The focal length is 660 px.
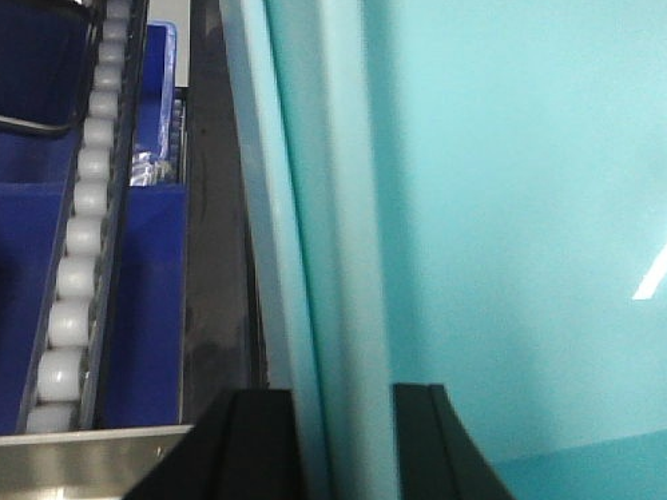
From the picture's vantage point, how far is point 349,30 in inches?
3.26

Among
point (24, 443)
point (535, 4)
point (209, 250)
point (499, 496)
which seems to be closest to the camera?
point (499, 496)

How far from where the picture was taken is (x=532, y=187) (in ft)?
0.615

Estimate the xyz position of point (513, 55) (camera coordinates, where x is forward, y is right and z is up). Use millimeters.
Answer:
(176, 48, 52)

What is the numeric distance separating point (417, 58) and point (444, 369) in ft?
0.296

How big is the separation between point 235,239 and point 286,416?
0.323m

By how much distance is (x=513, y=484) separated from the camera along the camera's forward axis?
0.211 meters

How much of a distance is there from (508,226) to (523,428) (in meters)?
0.066

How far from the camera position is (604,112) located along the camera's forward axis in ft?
0.622

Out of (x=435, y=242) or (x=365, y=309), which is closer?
(x=365, y=309)

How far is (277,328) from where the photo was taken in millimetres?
103

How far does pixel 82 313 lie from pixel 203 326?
74 millimetres

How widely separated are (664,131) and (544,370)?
8.0cm

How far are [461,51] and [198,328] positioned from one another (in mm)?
258

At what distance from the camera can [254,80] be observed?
10.6 centimetres

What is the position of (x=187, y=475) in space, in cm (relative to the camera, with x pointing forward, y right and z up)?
(8.5, -1.9, -2.9)

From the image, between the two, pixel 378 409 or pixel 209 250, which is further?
pixel 209 250

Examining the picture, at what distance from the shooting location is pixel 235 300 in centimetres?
39.2

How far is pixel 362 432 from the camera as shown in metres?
0.088

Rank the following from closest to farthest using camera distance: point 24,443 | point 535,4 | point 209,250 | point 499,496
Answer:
point 499,496 → point 535,4 → point 24,443 → point 209,250

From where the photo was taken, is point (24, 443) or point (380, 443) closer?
point (380, 443)

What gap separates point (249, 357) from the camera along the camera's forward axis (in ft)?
1.232

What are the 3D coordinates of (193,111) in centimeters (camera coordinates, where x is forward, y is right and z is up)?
(48.2, -10.3, 10.2)
